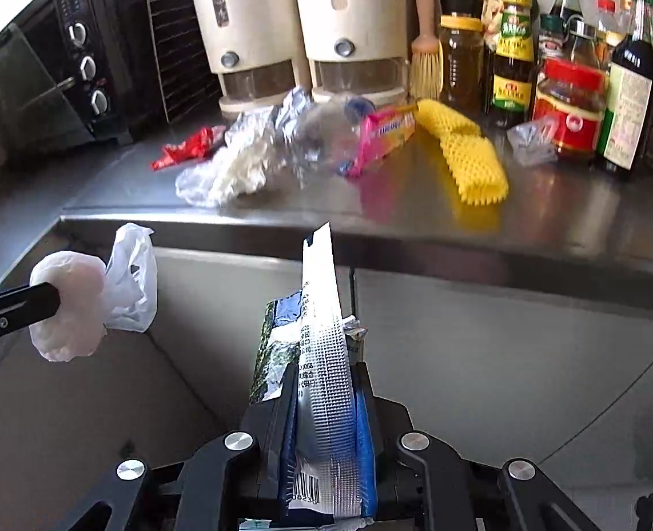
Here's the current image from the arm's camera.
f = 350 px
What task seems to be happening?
Clearing rubbish off a kitchen counter.
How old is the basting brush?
Can't tell from the photo.
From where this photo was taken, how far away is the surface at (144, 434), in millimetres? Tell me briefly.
That's 553 mm.
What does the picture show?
A black gripper holds some wrappers in front of a metal kitchen counter with crumpled packaging, yellow foam netting, bottles and jars, while another gripper at the left holds a white, plastic-like item.
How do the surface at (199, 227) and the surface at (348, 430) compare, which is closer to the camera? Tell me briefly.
Pretty sure it's the surface at (348, 430).
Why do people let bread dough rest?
Resting gives the yeast time to make gas, so the dough rises and the bread turns out lighter.
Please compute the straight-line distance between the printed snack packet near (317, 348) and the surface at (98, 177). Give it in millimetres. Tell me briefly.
Around 477 mm, point to point.
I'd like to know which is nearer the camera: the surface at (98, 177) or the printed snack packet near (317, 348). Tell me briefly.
The printed snack packet near (317, 348), it seems.
